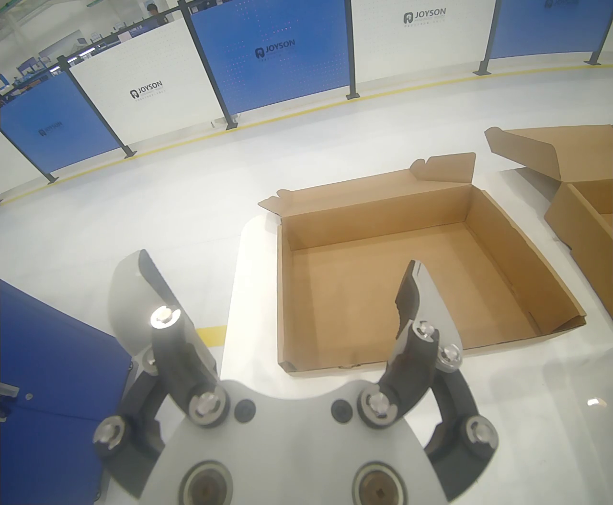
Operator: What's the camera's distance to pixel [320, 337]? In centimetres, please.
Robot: ~31.1 cm.
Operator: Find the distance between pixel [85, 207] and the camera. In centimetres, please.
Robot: ~232.5 cm.
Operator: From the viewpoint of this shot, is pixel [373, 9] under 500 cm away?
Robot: Yep.
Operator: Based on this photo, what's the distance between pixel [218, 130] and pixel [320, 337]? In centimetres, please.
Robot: ~317.7 cm.
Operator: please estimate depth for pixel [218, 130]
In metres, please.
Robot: ~2.830 m.
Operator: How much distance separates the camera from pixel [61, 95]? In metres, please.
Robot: ~2.362 m.
